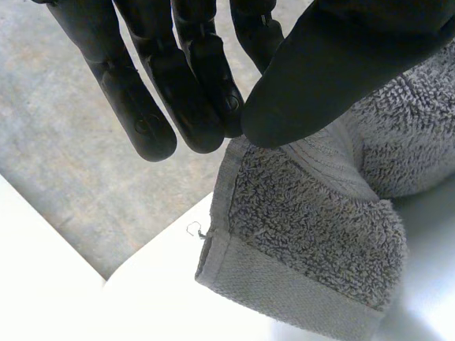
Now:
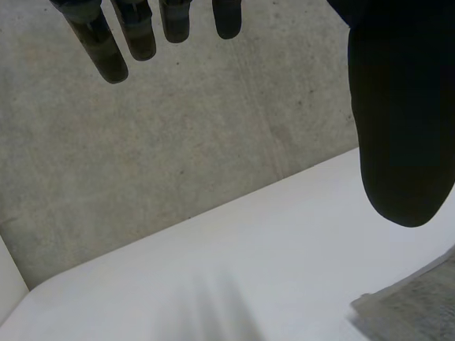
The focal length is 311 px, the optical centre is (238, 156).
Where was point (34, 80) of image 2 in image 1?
[39, 78]
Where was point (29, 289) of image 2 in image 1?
[105, 279]
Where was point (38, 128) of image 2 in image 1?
[60, 125]
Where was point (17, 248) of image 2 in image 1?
[82, 245]
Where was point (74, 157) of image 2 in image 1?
[104, 143]
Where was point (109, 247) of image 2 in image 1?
[166, 222]
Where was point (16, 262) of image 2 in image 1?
[85, 258]
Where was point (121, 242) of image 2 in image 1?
[175, 215]
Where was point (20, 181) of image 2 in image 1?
[61, 182]
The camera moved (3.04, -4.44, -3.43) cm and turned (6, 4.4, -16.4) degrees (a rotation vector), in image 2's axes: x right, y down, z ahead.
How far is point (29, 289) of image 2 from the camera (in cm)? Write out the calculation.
In image 1: (105, 279)
Lens distortion: small
Without the rotation = (105, 279) rotated by (-6, -4.4, 16.4) degrees = (32, 273)
Disparity in y = 273 − 289 = -16 px
Pixels from centre = 273 − 156 = 117 px
Depth = (focal length × move down − pixels from centre × move ahead) / disparity = (311 × (-4.44) − 117 × (-3.43)) / (-16) = (-1380.84 − (-401.31)) / (-16) = -979.53 / (-16) = 61.2 cm
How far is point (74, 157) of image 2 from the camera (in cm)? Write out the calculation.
In image 1: (104, 143)
Lens distortion: small
Without the rotation = (104, 143) rotated by (-6, -4.4, 16.4) degrees = (81, 133)
Disparity in y = 133 − 157 = -24 px
Pixels from centre = 133 − 156 = -23 px
Depth = (focal length × move down − pixels from centre × move ahead) / disparity = (311 × (-4.44) − (-23) × (-3.43)) / (-24) = (-1380.84 − 78.89) / (-24) = -1459.73 / (-24) = 60.8 cm
